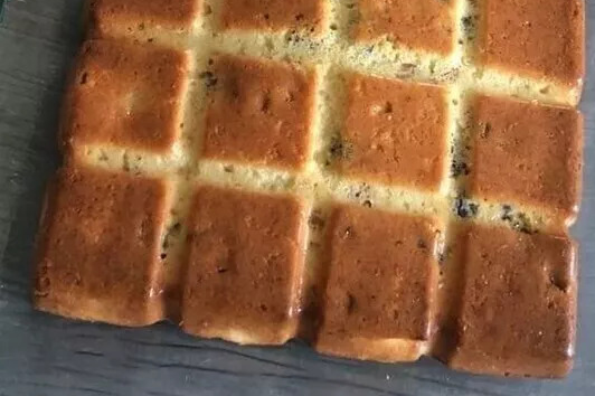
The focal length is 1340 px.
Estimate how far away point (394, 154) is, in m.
0.528
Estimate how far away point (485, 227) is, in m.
0.523
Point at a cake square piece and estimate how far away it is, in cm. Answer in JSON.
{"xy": [243, 265], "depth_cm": 51.1}
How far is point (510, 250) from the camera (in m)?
0.521
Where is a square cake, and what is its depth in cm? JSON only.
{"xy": [324, 105], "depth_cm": 53.8}
